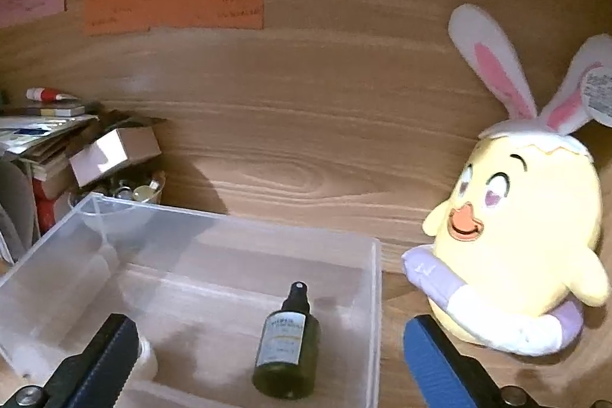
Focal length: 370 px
Operator: Can you estimate how wide the green bottle at x=286, y=363 actually is?
Robot: The green bottle at x=286, y=363: about 3.9 centimeters.
Operator: Which one is deeper in the image, the green bottle at x=286, y=363 or the box at x=121, y=148?
Robot: My answer is the box.
